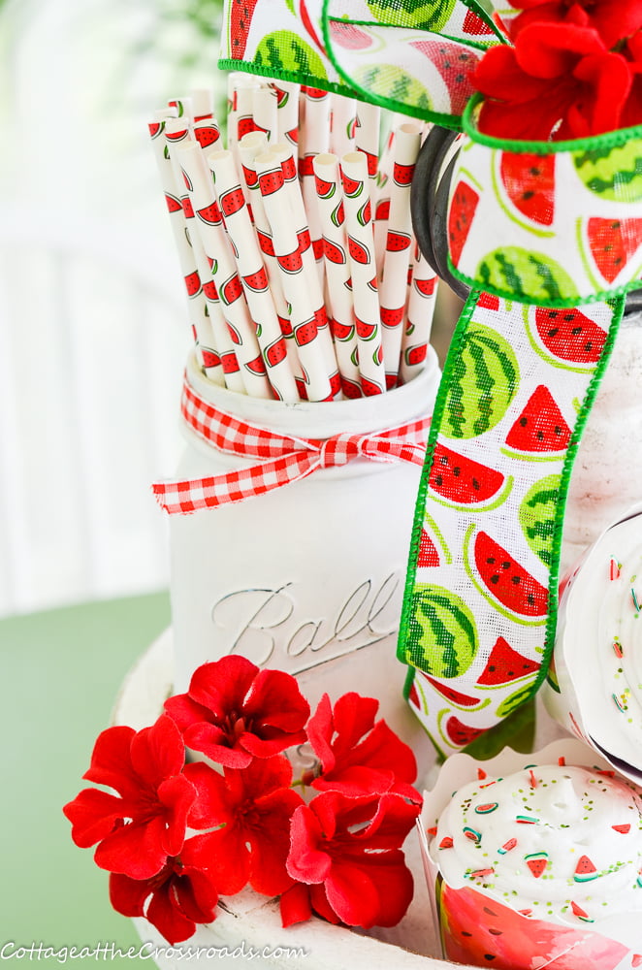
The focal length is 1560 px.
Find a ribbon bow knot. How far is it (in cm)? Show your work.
Position in the image: (274, 456)
Endpoints: (154, 483), (426, 438)
Span in pixels = √((426 − 154)² + (483 − 438)²) = 276 px
Actual span ≈ 8.0 cm
Depth = focal length × actual span ÷ span in pixels = 1560 × 8.0 ÷ 276 = 45.2 cm
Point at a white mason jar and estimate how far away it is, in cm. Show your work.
Position in the image: (304, 552)
Endpoints: (280, 668), (333, 404)
Span in pixels = √((333 − 280)² + (668 − 404)²) = 269 px
Actual span ≈ 8.0 cm
Depth = focal length × actual span ÷ span in pixels = 1560 × 8.0 ÷ 269 = 46.4 cm
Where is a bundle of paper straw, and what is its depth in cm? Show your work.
Position in the image: (298, 239)
Endpoints: (234, 73), (356, 396)
Span in pixels = √((356 − 234)² + (396 − 73)²) = 345 px
Actual span ≈ 9.9 cm
Depth = focal length × actual span ÷ span in pixels = 1560 × 9.9 ÷ 345 = 44.8 cm
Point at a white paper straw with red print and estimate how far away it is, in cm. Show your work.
Position in the image: (185, 258)
Endpoints: (154, 122), (216, 382)
Span in pixels = √((216 − 154)² + (382 − 122)²) = 267 px
Actual span ≈ 8.0 cm
Depth = focal length × actual span ÷ span in pixels = 1560 × 8.0 ÷ 267 = 46.7 cm
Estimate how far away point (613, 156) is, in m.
0.362
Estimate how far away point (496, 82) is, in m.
0.373
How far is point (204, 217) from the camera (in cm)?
44.1
